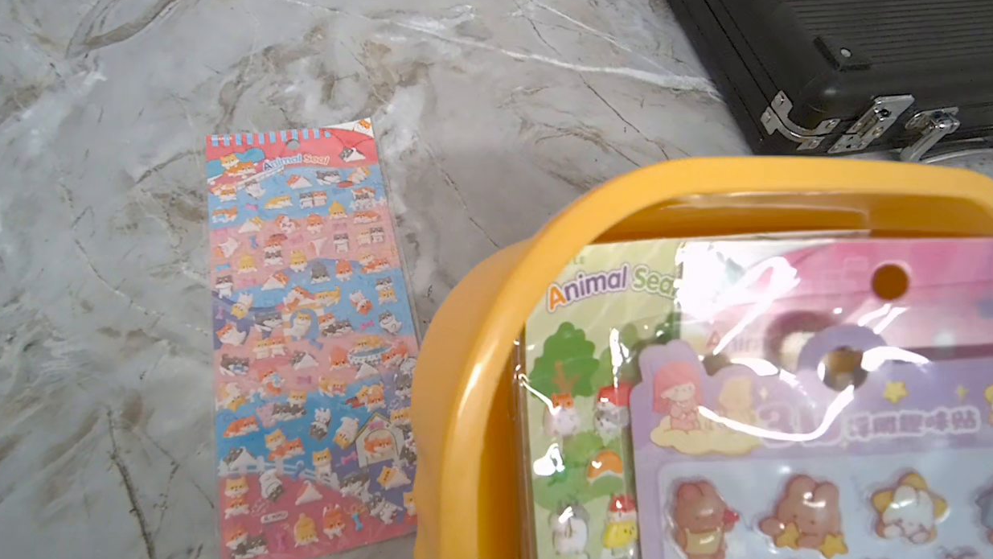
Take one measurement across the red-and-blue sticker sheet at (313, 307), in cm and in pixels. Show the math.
Physical span ≈ 21.0 cm
Endpoints: (307, 130), (322, 554)
Span in the image = sqrt((322 - 307)^2 + (554 - 130)^2) = 424 px
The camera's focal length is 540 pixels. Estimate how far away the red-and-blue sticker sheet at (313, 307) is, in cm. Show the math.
Depth = focal length * physical span / span in the image = 540 * 21.0 / 424 = 26.7 cm
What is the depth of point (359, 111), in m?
0.33
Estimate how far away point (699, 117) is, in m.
0.36
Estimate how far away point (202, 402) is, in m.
0.24
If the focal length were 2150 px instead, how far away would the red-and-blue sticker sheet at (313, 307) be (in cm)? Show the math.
Depth = focal length * physical span / span in the image = 2150 * 21.0 / 424 = 106.5 cm
